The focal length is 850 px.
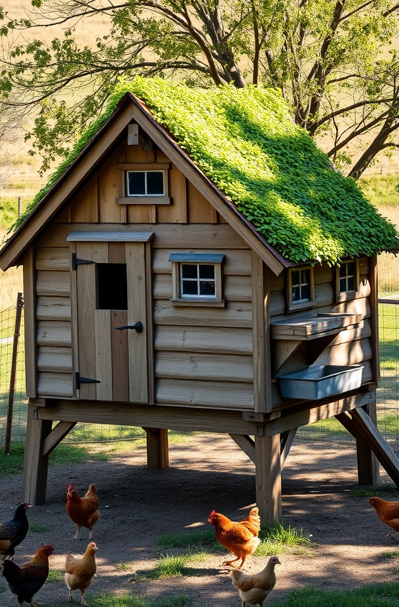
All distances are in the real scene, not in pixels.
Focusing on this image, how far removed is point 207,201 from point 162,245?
739 millimetres

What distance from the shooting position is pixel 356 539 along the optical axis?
9271mm

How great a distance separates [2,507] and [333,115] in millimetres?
12789

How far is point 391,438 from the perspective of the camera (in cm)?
1414

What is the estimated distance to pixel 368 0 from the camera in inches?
820

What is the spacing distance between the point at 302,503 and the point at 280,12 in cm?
1207

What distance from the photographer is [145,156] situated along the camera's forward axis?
9.60 metres

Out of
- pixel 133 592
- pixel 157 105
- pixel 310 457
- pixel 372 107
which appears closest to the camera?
pixel 133 592

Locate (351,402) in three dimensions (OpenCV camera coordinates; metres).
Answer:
(1.93, 1.25, 10.82)

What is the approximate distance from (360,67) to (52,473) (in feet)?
39.8

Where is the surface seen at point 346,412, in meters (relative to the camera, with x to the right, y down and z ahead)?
(1.89, 1.40, 10.95)

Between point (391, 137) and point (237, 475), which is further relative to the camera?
point (391, 137)

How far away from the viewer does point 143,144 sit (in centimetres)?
949

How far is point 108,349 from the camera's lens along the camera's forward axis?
390 inches

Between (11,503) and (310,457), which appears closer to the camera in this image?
(11,503)

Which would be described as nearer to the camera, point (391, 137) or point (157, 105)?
point (157, 105)

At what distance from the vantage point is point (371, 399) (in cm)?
1130

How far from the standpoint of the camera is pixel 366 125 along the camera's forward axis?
20.3 meters

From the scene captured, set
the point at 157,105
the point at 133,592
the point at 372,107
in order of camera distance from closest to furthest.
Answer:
the point at 133,592
the point at 157,105
the point at 372,107

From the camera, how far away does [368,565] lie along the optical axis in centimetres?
840

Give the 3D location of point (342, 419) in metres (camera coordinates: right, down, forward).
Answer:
(1.88, 1.52, 11.23)

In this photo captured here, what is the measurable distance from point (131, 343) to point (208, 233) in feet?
5.14

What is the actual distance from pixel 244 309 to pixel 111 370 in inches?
72.7
